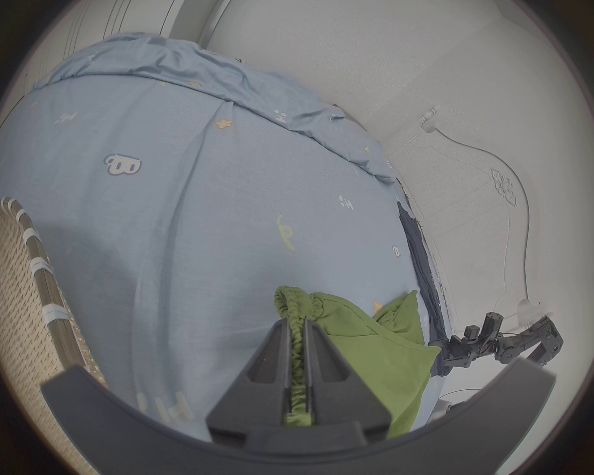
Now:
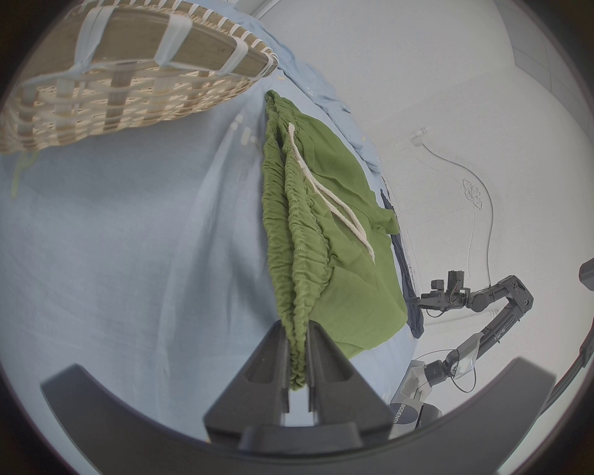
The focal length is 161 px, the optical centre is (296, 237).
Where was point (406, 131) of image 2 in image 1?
[412, 115]
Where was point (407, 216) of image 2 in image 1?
[432, 223]
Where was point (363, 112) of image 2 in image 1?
[359, 102]
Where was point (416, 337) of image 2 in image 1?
[444, 375]
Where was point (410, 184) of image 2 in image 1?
[430, 183]
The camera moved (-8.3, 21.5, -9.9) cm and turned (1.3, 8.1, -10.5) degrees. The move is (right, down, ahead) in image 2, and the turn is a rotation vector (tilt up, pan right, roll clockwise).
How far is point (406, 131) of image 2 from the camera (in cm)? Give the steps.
Match in image 1: (412, 115)
Lens distortion: too large to triangulate
Depth ≈ 113.7 cm
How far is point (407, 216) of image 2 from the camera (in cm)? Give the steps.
Match in image 1: (432, 223)
Lens distortion: too large to triangulate
Depth ≈ 96.2 cm
